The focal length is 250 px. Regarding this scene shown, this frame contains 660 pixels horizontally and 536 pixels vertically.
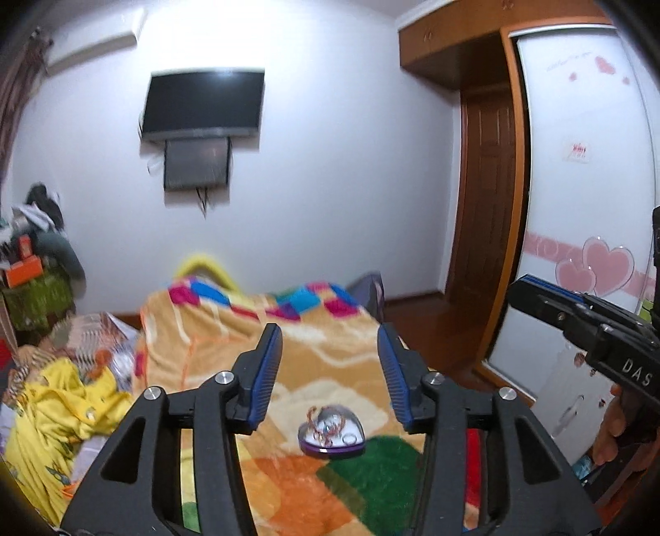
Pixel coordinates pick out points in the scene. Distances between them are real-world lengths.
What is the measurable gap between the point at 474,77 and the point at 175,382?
250.7 cm

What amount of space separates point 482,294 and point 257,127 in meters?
2.070

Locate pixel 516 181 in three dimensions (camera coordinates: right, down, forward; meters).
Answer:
(0.894, -0.407, 0.928)

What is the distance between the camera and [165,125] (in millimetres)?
1042

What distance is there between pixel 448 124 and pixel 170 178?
2235 mm

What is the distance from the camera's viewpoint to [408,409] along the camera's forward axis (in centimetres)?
7.6

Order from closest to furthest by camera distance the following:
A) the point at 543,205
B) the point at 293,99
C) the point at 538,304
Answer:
the point at 538,304
the point at 543,205
the point at 293,99

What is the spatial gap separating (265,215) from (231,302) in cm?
82.5

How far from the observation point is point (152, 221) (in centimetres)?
123.3

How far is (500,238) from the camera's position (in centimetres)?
163.8

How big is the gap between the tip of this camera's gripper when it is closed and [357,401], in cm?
36.7

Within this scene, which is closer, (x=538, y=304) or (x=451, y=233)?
(x=538, y=304)

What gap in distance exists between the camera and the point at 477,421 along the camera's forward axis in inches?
2.68

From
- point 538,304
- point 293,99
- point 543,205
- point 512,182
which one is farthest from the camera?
point 512,182

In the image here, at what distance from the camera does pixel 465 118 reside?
176.3 cm

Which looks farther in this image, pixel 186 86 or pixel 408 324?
pixel 408 324

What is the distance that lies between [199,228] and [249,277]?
1.487 ft

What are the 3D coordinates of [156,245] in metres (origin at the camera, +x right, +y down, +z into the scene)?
(-1.062, -0.126, 1.279)

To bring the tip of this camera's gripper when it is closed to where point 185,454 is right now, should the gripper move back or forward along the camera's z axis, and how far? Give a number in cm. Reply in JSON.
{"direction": "forward", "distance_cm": 11.7}

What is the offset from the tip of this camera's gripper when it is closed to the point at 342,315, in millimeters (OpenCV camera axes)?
(45, 143, 766)

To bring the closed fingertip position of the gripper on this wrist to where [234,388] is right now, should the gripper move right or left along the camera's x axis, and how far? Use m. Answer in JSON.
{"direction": "left", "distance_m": 0.034}

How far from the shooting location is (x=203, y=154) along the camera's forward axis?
1.190 metres

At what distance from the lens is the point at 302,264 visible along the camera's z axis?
171.6 cm

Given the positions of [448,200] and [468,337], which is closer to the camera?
[468,337]

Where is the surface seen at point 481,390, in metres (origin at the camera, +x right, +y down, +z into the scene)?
(0.839, 0.692, 1.104)

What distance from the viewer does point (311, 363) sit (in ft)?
1.658

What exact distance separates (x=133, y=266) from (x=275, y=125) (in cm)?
125.5
